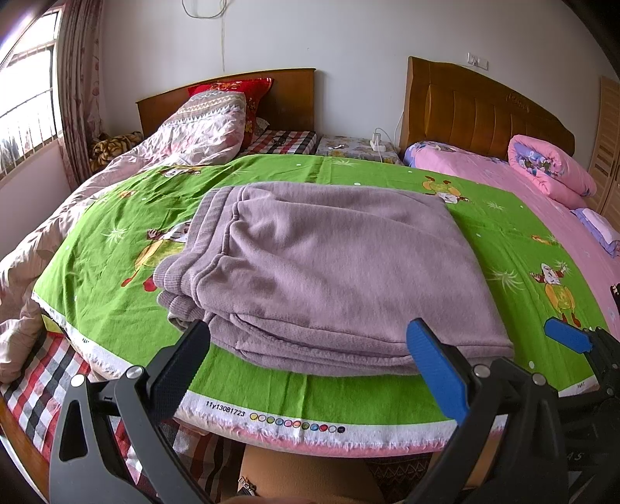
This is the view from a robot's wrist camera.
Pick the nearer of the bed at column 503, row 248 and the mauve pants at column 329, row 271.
mauve pants
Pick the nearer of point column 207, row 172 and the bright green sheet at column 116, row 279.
bright green sheet at column 116, row 279
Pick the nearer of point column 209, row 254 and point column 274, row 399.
point column 274, row 399
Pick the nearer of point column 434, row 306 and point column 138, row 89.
point column 434, row 306
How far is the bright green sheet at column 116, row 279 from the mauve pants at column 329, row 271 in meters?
0.290
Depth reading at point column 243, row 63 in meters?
1.237
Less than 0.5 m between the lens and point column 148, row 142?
Nope.
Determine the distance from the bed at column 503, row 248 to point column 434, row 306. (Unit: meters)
0.279
